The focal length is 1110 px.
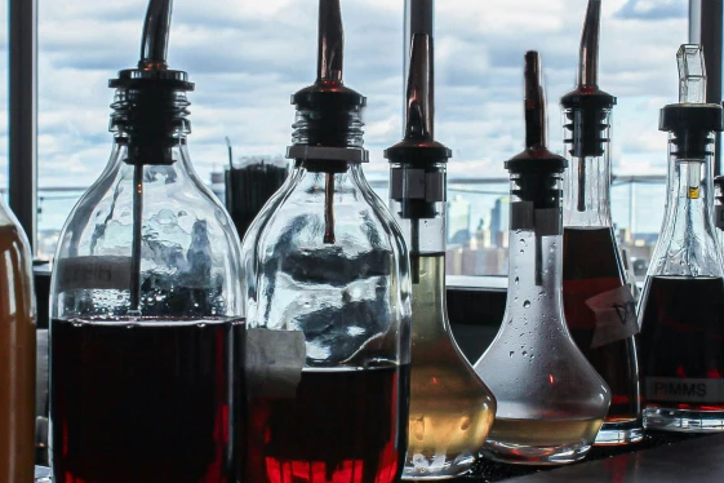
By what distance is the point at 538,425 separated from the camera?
0.70 m

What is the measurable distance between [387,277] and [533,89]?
19 centimetres

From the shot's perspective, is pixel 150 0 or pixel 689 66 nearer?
pixel 150 0

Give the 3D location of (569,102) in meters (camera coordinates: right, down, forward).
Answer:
(0.14, -0.10, 0.78)

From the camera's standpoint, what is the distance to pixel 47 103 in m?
4.44

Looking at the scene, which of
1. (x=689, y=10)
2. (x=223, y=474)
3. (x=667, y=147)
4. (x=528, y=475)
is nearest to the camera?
(x=223, y=474)

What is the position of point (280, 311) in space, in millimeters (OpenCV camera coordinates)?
(-42, 37, 577)

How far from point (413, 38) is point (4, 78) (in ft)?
13.0

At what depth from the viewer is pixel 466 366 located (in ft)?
2.14

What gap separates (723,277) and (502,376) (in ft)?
0.77

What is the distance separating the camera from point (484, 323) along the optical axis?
2215mm

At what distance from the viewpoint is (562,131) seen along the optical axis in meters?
0.79

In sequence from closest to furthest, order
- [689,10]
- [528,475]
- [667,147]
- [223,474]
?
[223,474] < [528,475] < [667,147] < [689,10]

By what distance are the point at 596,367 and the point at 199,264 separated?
13.2 inches

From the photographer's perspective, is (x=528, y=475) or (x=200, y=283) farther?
(x=528, y=475)

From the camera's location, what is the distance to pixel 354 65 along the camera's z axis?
4.30 meters

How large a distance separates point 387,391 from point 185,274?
121 mm

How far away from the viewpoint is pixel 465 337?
7.37ft

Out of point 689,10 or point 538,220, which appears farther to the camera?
point 689,10

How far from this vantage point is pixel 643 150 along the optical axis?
4393 mm

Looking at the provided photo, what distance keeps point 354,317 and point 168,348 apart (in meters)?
0.12

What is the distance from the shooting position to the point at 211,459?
49 centimetres

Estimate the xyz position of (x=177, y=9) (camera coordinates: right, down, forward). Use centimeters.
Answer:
(-70, -87, 418)
